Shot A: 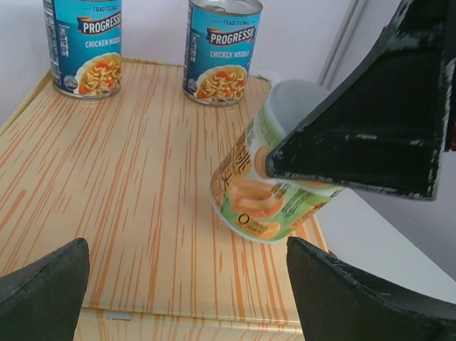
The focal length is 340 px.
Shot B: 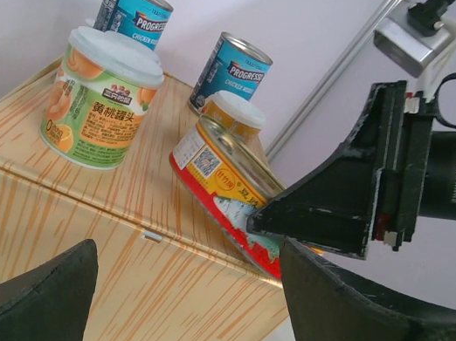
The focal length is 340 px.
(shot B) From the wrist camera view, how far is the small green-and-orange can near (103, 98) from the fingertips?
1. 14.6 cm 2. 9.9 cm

1. 14.6 cm

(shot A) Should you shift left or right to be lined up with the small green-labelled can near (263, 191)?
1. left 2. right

2. right

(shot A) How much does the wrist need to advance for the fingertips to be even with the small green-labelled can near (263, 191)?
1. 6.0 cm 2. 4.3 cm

1. 6.0 cm

